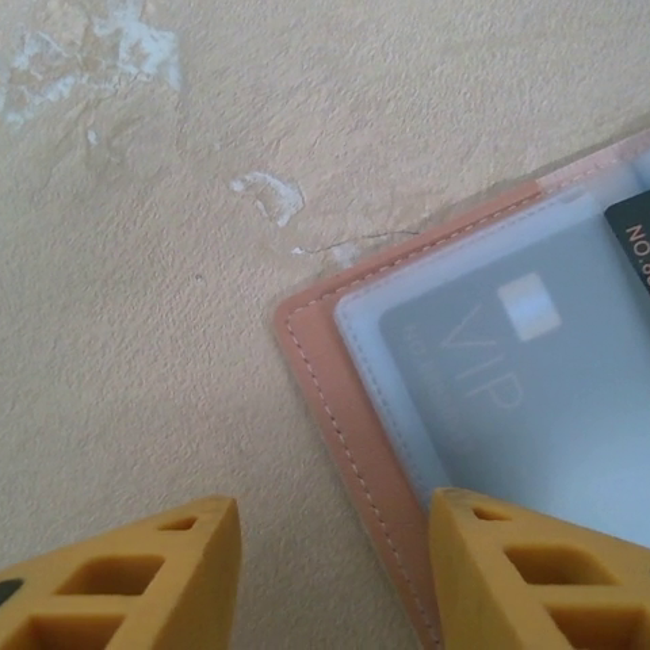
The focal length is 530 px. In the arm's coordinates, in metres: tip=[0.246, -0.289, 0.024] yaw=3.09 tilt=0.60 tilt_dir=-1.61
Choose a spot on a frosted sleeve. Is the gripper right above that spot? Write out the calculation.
Frosted sleeve: at (367, 325)
Going straight down, the gripper lands at: (331, 505)
Offset right in the image ≈ 0.006 m
Offset up in the image ≈ 0.034 m
Image right, in the arm's axes = (cos(yaw), sin(yaw)) = (cos(3.09), sin(3.09)) = (-0.999, 0.052)
Image up, in the arm's axes = (-sin(yaw), cos(yaw)) = (-0.052, -0.999)
Move = offset right × image right + offset up × image up = 0.006 × (-0.999, 0.052) + 0.034 × (-0.052, -0.999) = (-0.008, -0.034) m
New position = tip + move = (0.246, -0.289) + (-0.008, -0.034) = (0.238, -0.323) m
Length of the move = √((-0.008)² + (-0.034)²) = 0.035 m
Lined up (within 0.02 m)? 0.035 ≥ 0.02, so no
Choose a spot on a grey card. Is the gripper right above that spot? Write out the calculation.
Grey card: at (508, 366)
Going straight down, the gripper lands at: (331, 505)
Offset right in the image ≈ 0.032 m
Offset up in the image ≈ 0.027 m
Image right, in the arm's axes = (cos(yaw), sin(yaw)) = (cos(3.09), sin(3.09)) = (-0.999, 0.052)
Image up, in the arm's axes = (-sin(yaw), cos(yaw)) = (-0.052, -0.999)
Move = offset right × image right + offset up × image up = 0.032 × (-0.999, 0.052) + 0.027 × (-0.052, -0.999) = (-0.033, -0.025) m
New position = tip + move = (0.246, -0.289) + (-0.033, -0.025) = (0.213, -0.314) m
Length of the move = √((-0.033)² + (-0.025)²) = 0.041 m
Lined up (within 0.02 m)? 0.041 ≥ 0.02, so no
